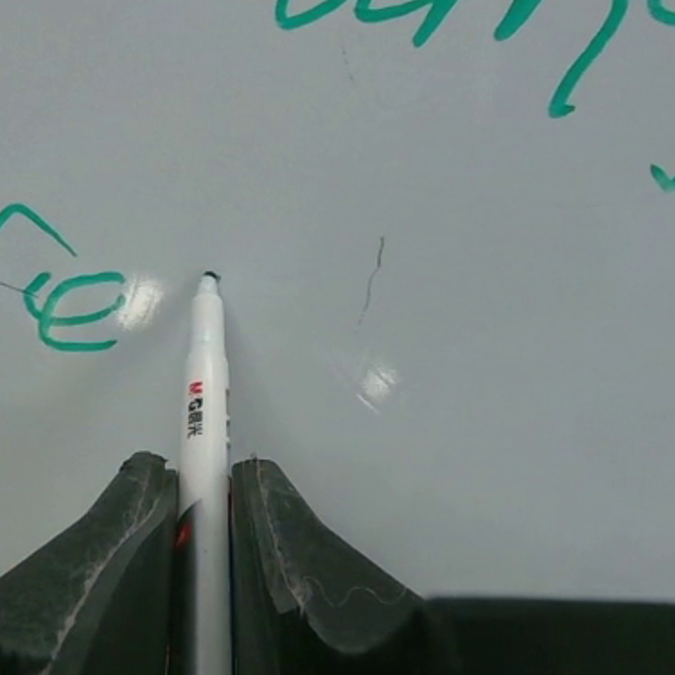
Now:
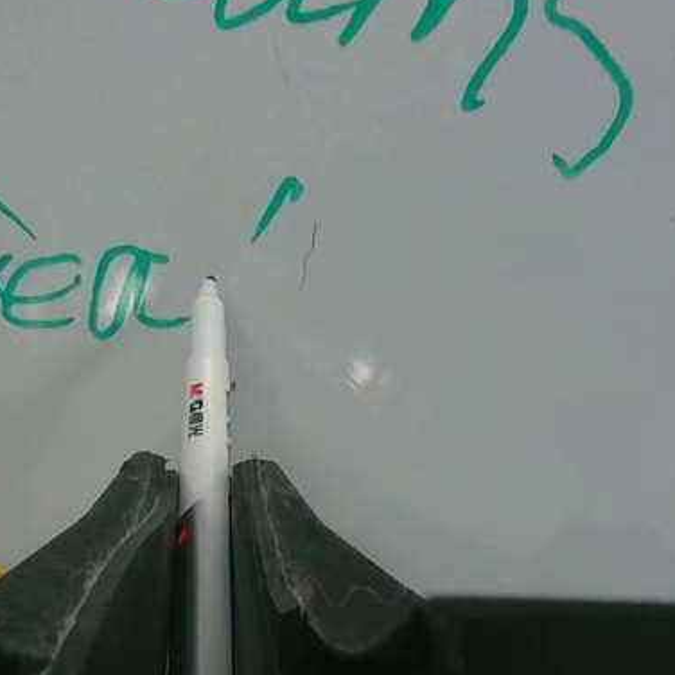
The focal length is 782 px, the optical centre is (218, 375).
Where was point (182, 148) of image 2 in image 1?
[235, 157]
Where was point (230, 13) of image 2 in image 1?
[292, 11]
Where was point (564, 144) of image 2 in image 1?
[663, 153]
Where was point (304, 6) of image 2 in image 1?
[374, 2]
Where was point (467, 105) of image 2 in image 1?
[555, 110]
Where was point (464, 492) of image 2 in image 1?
[536, 530]
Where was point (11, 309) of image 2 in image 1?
[49, 331]
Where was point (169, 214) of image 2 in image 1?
[220, 228]
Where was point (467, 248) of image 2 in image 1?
[549, 267]
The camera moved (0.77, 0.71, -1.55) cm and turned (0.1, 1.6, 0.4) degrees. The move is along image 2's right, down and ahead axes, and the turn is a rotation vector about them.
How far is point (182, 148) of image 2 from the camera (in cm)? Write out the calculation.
Match in image 1: (235, 157)
Lens distortion: small
Without the rotation = (235, 157) rotated by (-0.1, -1.6, -0.4) degrees = (212, 158)
Parallax in x = 212 − 182 = 30 px
Pixels from centre = 212 − 218 = -6 px
Depth = (focal length × move right − pixels from centre × move ahead) / parallax = (782 × 0.77 − (-6) × (-1.55)) / 30 = (602.14 − 9.3) / 30 = 592.84 / 30 = 19.8 cm
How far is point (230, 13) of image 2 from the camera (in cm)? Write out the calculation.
Match in image 1: (292, 11)
Lens distortion: small
Without the rotation = (292, 11) rotated by (-0.1, -1.6, -0.4) degrees = (267, 13)
Parallax in x = 267 − 230 = 37 px
Pixels from centre = 267 − 218 = 49 px
Depth = (focal length × move right − pixels from centre × move ahead) / parallax = (782 × 0.77 − 49 × (-1.55)) / 37 = (602.14 − (-75.95)) / 37 = 678.09 / 37 = 18.3 cm
